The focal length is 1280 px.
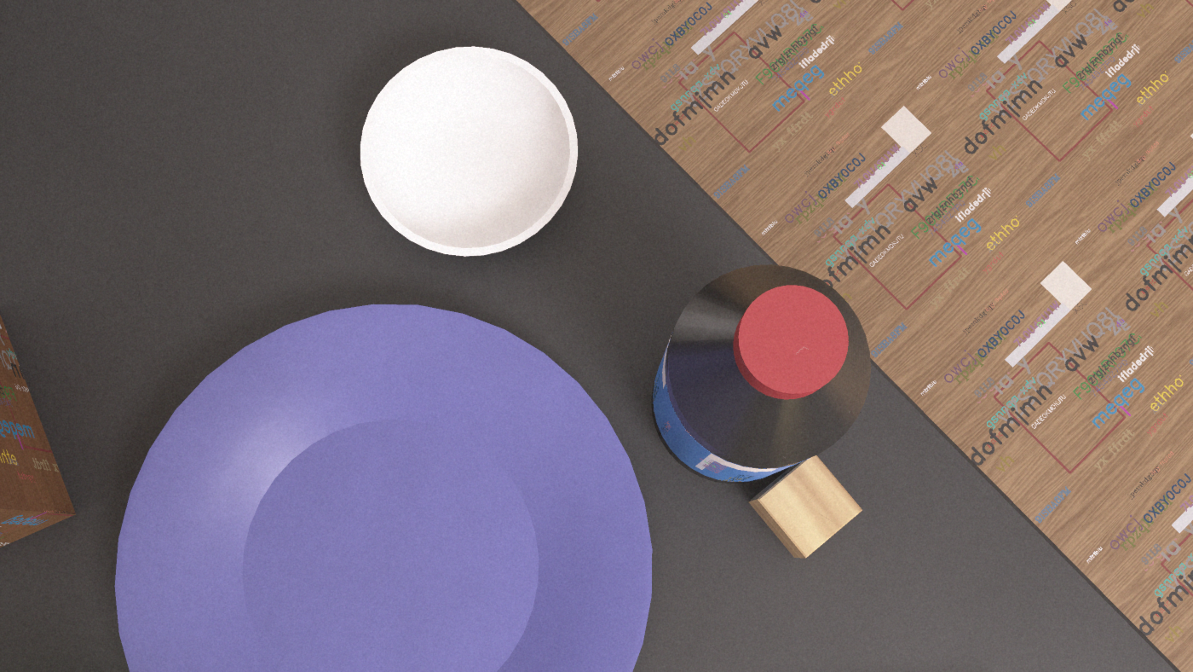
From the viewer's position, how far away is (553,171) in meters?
0.50

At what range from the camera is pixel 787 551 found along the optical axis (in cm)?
49.0

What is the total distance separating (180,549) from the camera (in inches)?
18.76

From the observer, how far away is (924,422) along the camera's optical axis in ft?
1.64

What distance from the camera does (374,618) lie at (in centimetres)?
48.1

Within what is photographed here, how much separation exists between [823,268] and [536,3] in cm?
43.8

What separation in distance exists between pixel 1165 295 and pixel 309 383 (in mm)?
1166

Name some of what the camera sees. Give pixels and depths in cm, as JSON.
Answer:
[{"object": "bottle", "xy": [760, 374], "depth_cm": 34.8}, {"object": "block", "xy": [805, 506], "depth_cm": 46.6}]

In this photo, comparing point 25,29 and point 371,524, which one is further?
point 25,29

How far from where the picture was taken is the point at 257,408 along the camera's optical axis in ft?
1.59

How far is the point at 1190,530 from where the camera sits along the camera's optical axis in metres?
1.35

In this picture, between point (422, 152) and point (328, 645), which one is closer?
point (328, 645)

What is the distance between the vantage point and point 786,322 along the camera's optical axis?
35.0 centimetres

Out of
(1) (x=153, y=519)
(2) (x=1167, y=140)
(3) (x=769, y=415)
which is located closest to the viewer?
(3) (x=769, y=415)

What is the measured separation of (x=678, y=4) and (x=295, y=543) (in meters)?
1.08

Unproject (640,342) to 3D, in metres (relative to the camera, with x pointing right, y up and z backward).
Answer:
(0.017, -0.002, -0.503)

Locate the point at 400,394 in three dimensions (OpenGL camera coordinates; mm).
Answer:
(-75, -22, -491)

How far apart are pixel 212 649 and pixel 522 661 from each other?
11.4cm
